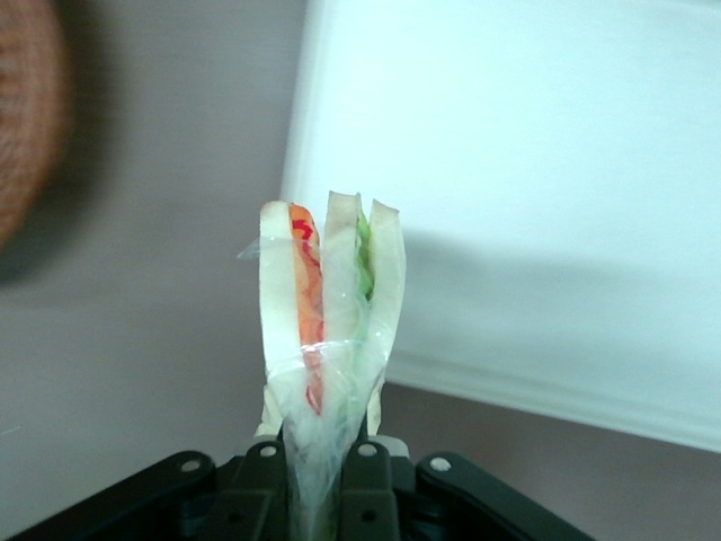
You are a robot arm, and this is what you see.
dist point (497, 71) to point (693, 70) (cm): 11
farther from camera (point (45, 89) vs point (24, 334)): point (24, 334)
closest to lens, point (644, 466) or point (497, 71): point (497, 71)
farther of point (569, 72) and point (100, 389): point (100, 389)
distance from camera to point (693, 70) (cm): 25
